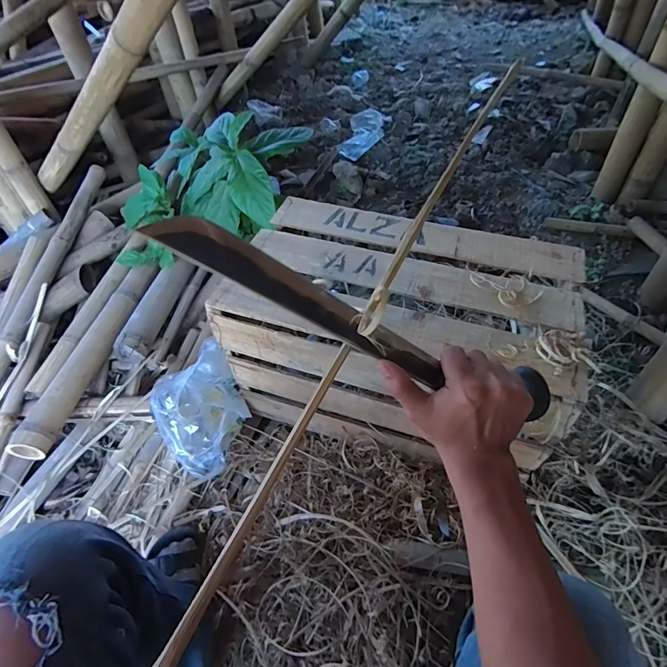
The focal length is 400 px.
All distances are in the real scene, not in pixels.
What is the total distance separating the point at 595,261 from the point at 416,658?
3.725ft

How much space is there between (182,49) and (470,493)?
188.5 centimetres

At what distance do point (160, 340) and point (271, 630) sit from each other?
67.6 centimetres

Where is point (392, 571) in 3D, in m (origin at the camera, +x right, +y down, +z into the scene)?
(0.097, 0.393, 0.655)

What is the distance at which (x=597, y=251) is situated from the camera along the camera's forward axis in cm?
124.7

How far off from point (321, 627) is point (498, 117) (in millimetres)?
1993

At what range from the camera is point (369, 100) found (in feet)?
6.62

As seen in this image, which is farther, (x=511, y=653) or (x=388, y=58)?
(x=388, y=58)

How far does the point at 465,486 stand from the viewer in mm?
332

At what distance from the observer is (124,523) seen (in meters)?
0.77

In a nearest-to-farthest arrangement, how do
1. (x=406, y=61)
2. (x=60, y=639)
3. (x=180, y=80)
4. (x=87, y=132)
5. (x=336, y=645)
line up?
(x=60, y=639), (x=336, y=645), (x=87, y=132), (x=180, y=80), (x=406, y=61)

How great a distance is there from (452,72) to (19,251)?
7.673ft

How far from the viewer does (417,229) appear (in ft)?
1.31

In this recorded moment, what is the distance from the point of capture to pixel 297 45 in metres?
2.26

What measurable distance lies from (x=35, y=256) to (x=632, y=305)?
5.380 ft

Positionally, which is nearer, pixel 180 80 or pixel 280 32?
pixel 280 32

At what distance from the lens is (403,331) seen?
614 mm

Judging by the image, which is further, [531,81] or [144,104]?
[531,81]

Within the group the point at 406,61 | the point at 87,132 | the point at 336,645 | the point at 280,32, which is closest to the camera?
the point at 336,645

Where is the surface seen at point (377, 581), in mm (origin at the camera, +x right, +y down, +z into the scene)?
(72, 404, 646)

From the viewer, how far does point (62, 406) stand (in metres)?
0.85

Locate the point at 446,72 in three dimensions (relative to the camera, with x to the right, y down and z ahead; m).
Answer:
(0.656, -1.512, 2.303)

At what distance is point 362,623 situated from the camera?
63.8cm
